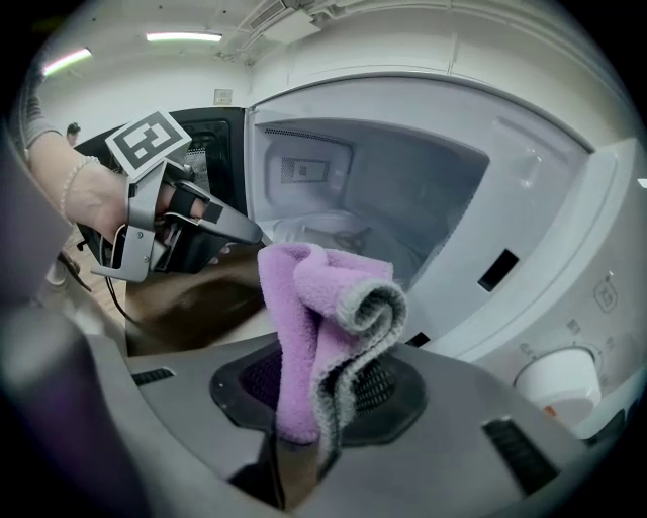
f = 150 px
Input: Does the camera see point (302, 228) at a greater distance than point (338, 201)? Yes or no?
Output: no
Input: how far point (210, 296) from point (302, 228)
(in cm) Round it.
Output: Roughly 21 centimetres in a straight line.
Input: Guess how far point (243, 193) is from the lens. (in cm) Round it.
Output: Close to 25 centimetres.
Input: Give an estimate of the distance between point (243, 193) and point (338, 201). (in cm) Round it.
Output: They're about 25 centimetres apart.
